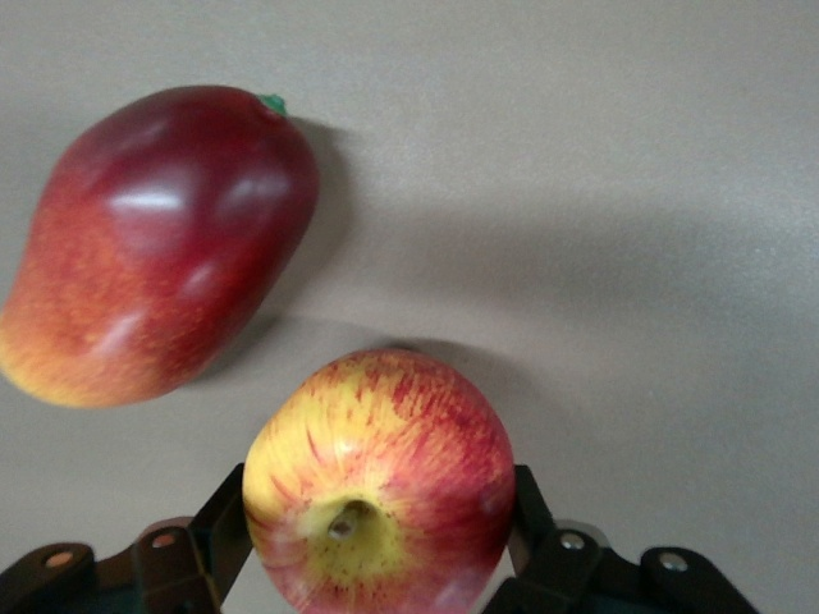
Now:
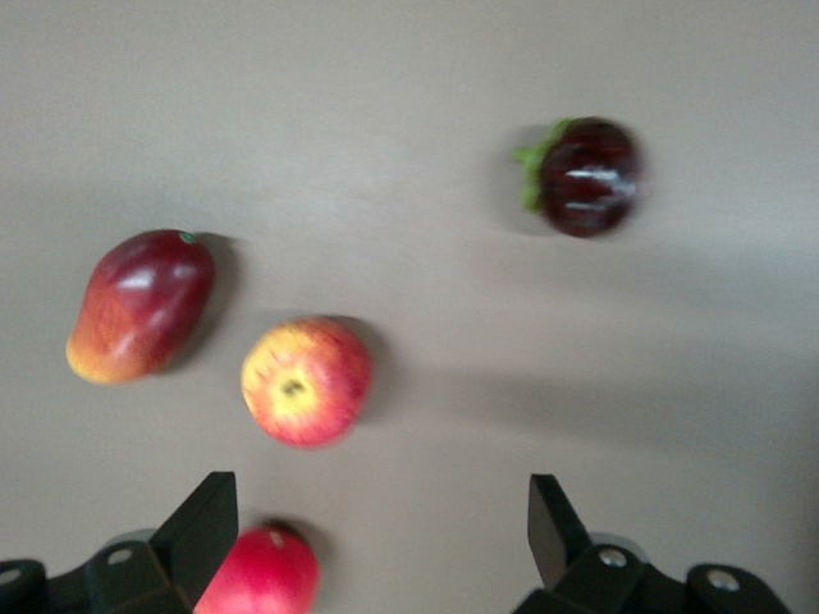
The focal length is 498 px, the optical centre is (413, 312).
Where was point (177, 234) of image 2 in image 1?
[248, 98]
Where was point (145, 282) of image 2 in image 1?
[173, 199]
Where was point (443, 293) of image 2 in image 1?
[756, 263]
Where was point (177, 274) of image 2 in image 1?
[246, 185]
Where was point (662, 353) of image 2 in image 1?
out of view
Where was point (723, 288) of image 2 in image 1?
out of view
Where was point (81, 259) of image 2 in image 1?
[32, 158]
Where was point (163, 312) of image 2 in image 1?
[212, 266]
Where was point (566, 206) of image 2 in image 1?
out of view
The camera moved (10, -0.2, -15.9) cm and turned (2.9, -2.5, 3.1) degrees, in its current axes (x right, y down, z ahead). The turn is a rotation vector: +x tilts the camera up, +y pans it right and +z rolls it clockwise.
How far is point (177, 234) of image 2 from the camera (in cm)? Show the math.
Same point in image 1: (248, 98)
Lens distortion: small
With the camera's turn undone = (248, 98) rotated by (-2.9, 2.5, -3.1) degrees = (265, 138)
Parallax in y = 138 - 234 = -96 px
Pixels from centre = 138 - 312 = -174 px
Depth = (focal length · move down - pixels from centre · move ahead) / parallax = (498 · (-0.2) - (-174) · (-15.9)) / (-96) = (-99.6 - 2766.6) / (-96) = -2866.2 / (-96) = 29.9 cm
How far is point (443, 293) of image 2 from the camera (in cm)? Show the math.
Same point in image 1: (756, 263)
Lens distortion: small
With the camera's turn undone = (756, 263) rotated by (-2.9, 2.5, -3.1) degrees = (785, 268)
Parallax in x = 785 - 443 = 342 px
Pixels from centre = 785 - 413 = 372 px
Depth = (focal length · move right - pixels from centre · move ahead) / parallax = (498 · 10 - 372 · (-15.9)) / 342 = (4980 - (-5914.8)) / 342 = 10894.8 / 342 = 31.9 cm
